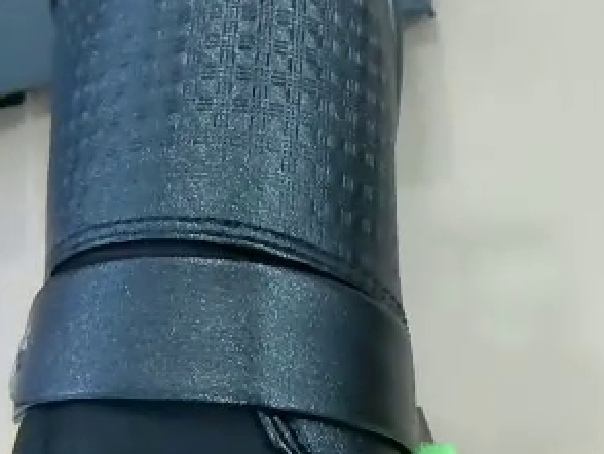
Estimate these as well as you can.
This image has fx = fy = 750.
(1) Which is nearer to the camera, would you say: the spot at (126, 95) or the spot at (555, 352)?
Solution: The spot at (126, 95).
(2) As seen in the photo, which lies farther from the camera: the spot at (177, 434) or the spot at (13, 118)?
Solution: The spot at (13, 118).
(3) What's the depth to the held shoe at (220, 132) (centimetres)? No need to be exact.
Solution: 11 centimetres.
